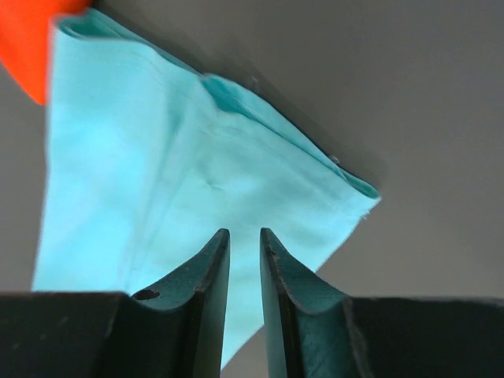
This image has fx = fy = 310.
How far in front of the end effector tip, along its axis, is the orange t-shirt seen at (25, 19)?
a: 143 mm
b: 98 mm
b
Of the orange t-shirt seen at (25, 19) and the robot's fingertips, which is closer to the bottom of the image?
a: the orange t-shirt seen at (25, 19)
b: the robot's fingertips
b
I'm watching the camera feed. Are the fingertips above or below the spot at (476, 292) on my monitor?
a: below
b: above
b
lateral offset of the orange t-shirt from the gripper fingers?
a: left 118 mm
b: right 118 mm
a
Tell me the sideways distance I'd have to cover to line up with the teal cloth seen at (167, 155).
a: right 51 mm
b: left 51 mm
b
